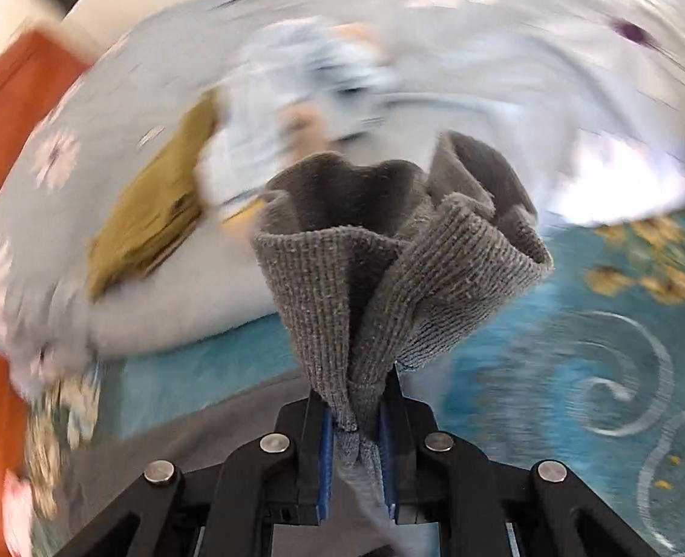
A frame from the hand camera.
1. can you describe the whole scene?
a black two-fingered gripper is pinching a ribbed grey knit item in the middle of the view. behind it there's pale grey flowery bedding with a mustard folded cloth and a light blue and white bundle on it, plus a teal fabric with swirls and golden flowers. the background is a bit blurry, and there's something orange-brown at the left edge.
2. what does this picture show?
a black gripper is holding up a bunched piece of ribbed grey fabric above some patterned bedding.
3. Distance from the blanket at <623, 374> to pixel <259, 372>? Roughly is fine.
13in
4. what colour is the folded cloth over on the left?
mustard or olive yellow
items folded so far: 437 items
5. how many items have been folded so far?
437 items have been folded so far.
